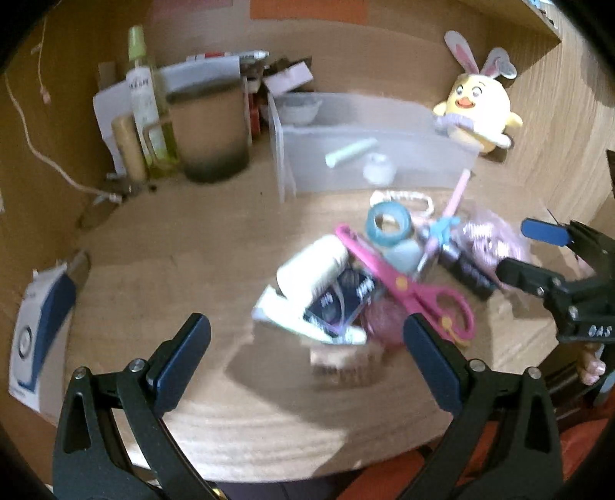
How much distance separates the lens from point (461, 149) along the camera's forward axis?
220mm

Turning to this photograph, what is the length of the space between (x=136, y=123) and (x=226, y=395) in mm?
308

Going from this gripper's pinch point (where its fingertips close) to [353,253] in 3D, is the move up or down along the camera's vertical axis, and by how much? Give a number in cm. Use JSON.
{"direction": "up", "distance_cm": 3.2}

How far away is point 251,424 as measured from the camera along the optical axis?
10.6cm

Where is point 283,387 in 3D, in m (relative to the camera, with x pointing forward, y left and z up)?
(0.123, 0.014, -0.083)

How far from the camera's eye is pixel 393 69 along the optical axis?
35.0cm

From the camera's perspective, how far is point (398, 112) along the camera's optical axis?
32.3 cm

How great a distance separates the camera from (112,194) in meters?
0.219

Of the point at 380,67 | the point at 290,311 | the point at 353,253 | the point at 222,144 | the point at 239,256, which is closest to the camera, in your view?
the point at 290,311

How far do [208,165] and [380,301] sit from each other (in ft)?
0.734

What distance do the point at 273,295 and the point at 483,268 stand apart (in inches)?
6.24

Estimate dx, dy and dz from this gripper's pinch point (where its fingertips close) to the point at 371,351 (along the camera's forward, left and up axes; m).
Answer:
(0.008, -0.042, -0.032)

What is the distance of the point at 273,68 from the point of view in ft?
0.926

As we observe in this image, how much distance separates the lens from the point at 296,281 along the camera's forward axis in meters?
0.145

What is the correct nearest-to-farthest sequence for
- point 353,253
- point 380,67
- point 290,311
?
point 290,311
point 353,253
point 380,67

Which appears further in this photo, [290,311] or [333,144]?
[333,144]

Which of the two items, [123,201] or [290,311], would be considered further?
[123,201]

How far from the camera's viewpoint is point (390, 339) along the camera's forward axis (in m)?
0.130

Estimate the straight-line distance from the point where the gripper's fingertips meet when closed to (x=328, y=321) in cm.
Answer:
1.4

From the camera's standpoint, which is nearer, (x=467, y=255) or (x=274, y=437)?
(x=274, y=437)

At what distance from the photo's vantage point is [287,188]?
231 millimetres

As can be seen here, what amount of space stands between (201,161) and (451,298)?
0.280m

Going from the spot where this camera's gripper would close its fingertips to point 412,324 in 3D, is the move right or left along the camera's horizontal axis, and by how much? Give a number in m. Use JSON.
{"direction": "right", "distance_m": 0.048}

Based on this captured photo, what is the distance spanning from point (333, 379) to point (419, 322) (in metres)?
0.067

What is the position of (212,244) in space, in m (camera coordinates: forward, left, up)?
(0.197, 0.083, 0.004)

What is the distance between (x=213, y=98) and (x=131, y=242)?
0.167m

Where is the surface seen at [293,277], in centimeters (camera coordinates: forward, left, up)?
(14.6, 0.9, -1.7)
